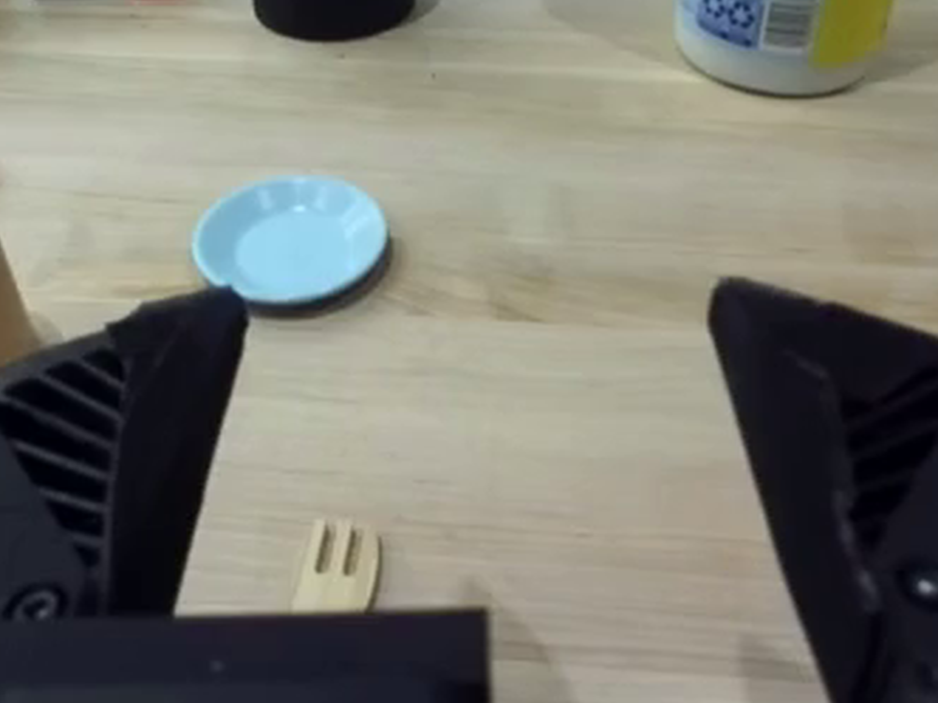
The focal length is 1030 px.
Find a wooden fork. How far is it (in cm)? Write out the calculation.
Position in the image: (340, 557)
Edge pixels: (303, 562), (378, 577)
Apparent size = sqrt((378 - 303)^2 + (577 - 562)^2) = 76 px
Real size ≈ 2.3 cm
Distance from the camera = focal length * real size / apparent size = 1030 * 2.3 / 76 = 31.2 cm
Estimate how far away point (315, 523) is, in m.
0.330
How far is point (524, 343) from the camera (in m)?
0.391
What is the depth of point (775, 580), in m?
0.314
